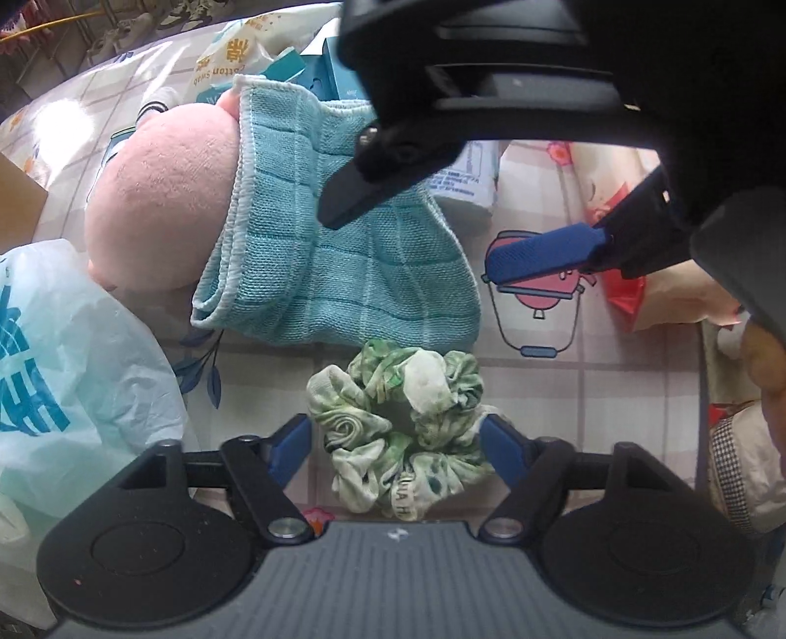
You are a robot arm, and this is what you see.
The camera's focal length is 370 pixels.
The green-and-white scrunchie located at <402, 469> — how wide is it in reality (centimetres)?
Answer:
My estimate is 6.7 centimetres.
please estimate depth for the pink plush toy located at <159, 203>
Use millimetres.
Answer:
It's roughly 122 millimetres from the lens.
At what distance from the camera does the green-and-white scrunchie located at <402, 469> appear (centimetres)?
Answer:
Around 14.4 centimetres.
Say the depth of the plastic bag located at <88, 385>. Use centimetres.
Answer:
Depth: 10.0 centimetres.
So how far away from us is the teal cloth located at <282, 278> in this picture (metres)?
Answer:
I'd say 0.149 metres.
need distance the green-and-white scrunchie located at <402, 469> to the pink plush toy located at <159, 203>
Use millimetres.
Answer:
roughly 149 millimetres
